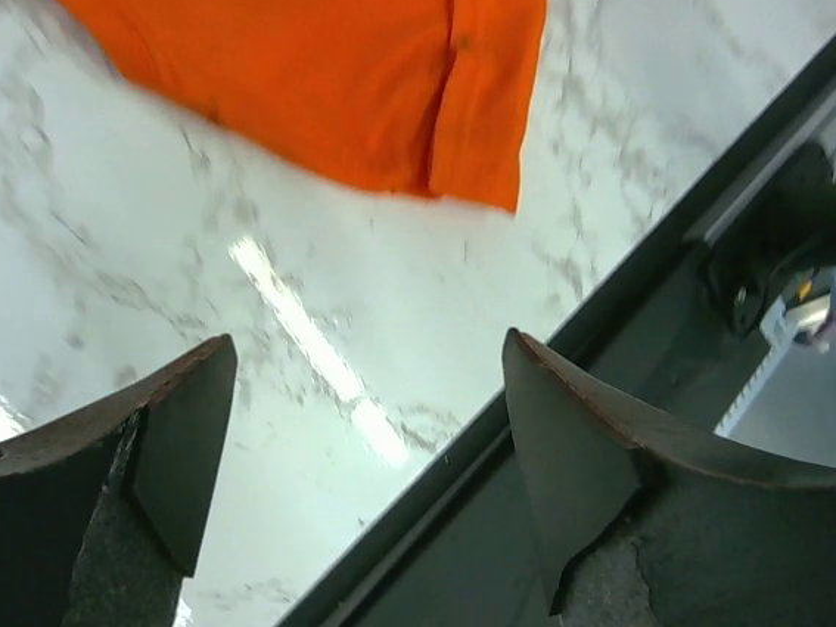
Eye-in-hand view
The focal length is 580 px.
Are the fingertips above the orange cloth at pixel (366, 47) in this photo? No.
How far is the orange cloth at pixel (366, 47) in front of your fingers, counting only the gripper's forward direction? The orange cloth at pixel (366, 47) is 20.8 cm ahead.
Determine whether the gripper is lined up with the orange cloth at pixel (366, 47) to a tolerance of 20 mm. No
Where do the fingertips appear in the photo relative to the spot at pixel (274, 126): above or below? In the photo, the fingertips are below the spot at pixel (274, 126).
